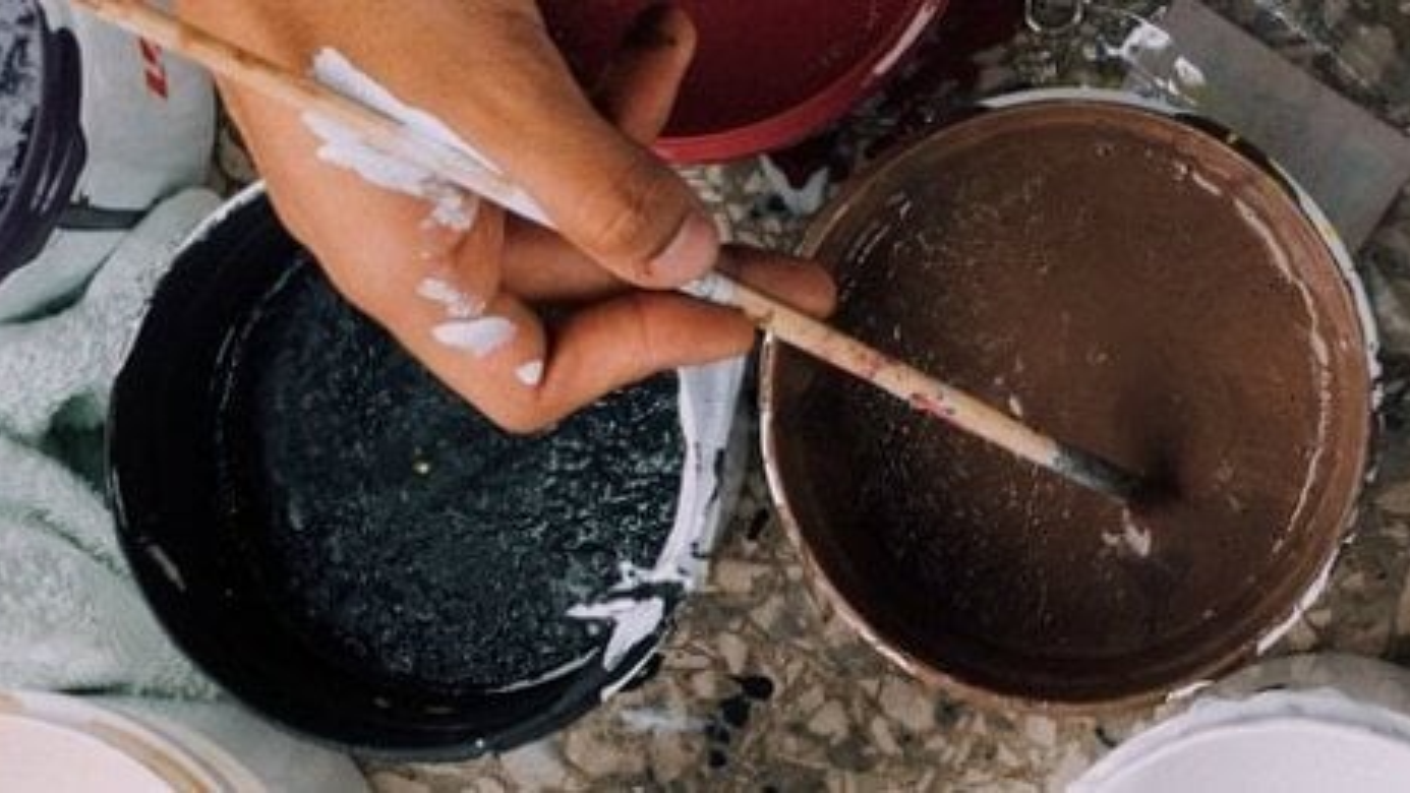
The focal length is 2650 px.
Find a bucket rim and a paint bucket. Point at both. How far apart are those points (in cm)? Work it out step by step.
Bucket rim: pixel (1347, 486), depth ~ 70.3 cm
Paint bucket: pixel (398, 510), depth ~ 75.3 cm
Gap in the image plane ~ 25.9 cm
Depth gap = 75.3 - 70.3 = 5.0 cm
Total distance = sqrt(gap in the image plane**2 + depth gap**2) = sqrt(25.9**2 + 5.0**2) = 26.4 cm
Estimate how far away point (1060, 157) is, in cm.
71.5
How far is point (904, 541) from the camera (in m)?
0.73
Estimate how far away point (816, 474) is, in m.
0.73
